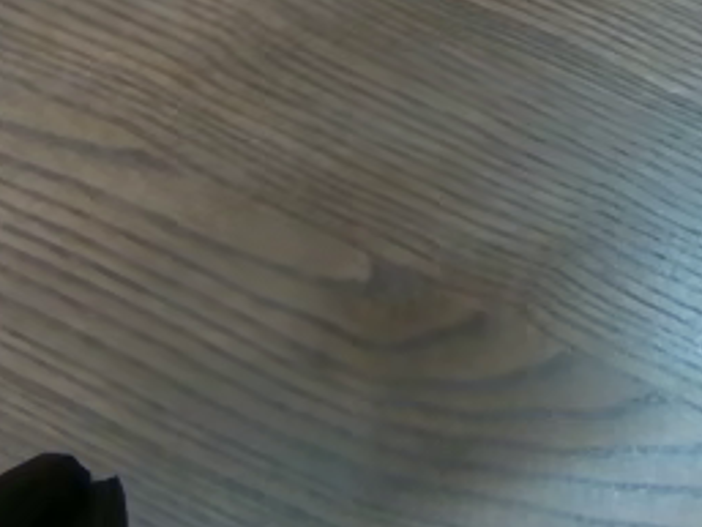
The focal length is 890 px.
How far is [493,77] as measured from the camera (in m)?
0.28

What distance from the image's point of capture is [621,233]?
273 mm

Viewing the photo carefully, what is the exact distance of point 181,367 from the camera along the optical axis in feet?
0.99

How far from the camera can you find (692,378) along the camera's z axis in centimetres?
26.9

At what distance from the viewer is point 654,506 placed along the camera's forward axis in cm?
27.3

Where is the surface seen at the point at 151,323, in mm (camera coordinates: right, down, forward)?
(-61, 18, 302)

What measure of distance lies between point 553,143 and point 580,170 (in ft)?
0.04

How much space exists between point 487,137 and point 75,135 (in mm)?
133

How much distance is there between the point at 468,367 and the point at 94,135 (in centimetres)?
14.2

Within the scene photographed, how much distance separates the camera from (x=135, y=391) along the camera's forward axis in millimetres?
304

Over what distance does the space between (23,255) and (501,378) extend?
15.8 centimetres

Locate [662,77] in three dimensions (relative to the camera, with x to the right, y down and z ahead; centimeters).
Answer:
(9.9, -5.9, 26.9)

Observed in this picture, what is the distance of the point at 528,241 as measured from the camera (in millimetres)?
278

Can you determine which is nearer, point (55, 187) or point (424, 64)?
point (424, 64)

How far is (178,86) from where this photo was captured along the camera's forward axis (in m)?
0.30

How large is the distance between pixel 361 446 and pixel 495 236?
79 millimetres

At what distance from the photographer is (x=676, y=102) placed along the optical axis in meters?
0.27

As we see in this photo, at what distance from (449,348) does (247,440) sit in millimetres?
70

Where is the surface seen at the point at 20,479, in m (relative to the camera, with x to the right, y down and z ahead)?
(-0.032, 0.021, 0.098)

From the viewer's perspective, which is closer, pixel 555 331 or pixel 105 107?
pixel 555 331
